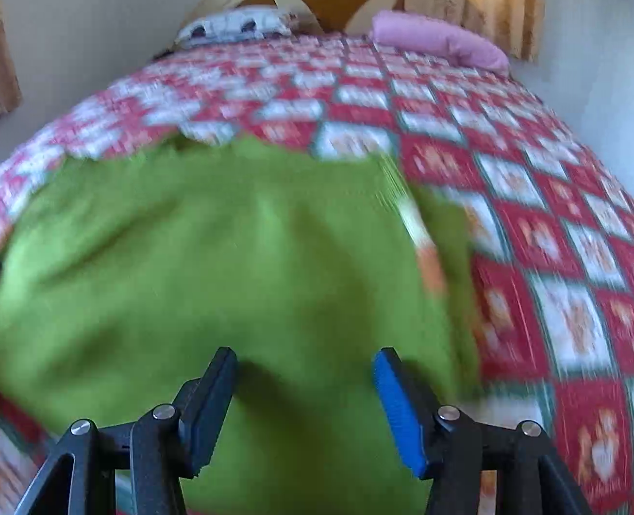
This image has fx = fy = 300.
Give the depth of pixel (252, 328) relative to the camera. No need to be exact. 14 cm
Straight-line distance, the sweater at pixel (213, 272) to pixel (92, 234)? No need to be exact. 13 cm
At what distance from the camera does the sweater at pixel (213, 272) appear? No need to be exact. 16 cm
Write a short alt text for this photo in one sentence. A robot gripper reaches toward a green cloth item spread on a bed with a patterned red and white cover.
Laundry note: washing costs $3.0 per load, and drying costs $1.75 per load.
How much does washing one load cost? $3.0 per load
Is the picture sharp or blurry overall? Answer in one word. Blurry
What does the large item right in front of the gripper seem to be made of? Soft fabric, possibly a knit
